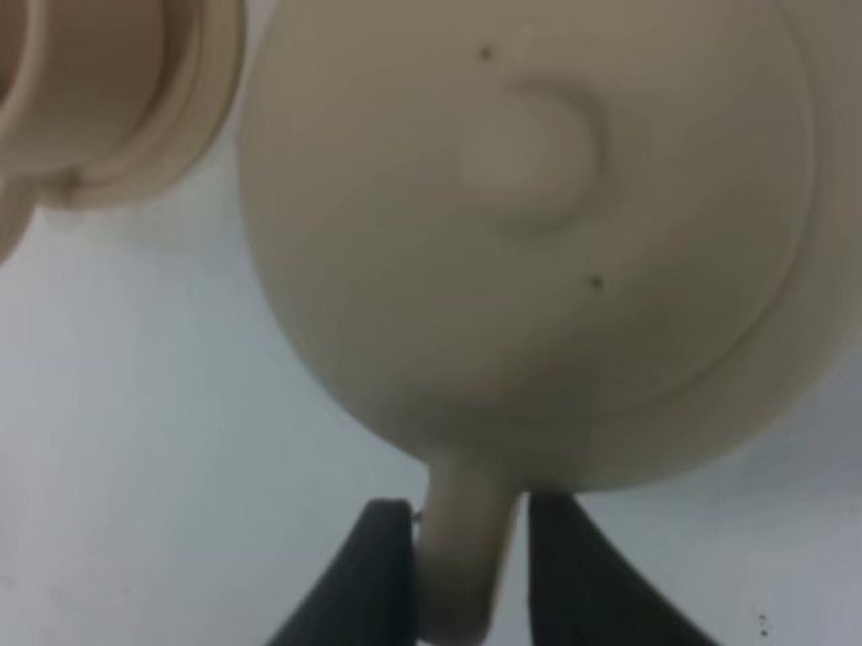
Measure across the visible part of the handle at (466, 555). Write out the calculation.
Physical span ≈ 1.2 cm
Edge pixels: (416, 545), (500, 562)
Span in pixels = √((500 − 416)² + (562 − 545)²) = 86 px
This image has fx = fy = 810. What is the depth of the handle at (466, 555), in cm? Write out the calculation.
Distance = focal length × physical span ÷ span in pixels = 810 × 1.2 ÷ 86 = 11.3 cm
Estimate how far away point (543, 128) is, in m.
0.117
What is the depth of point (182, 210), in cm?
16.5
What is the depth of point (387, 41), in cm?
12.1
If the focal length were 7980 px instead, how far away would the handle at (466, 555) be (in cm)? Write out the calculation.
Distance = focal length × physical span ÷ span in pixels = 7980 × 1.2 ÷ 86 = 111.3 cm
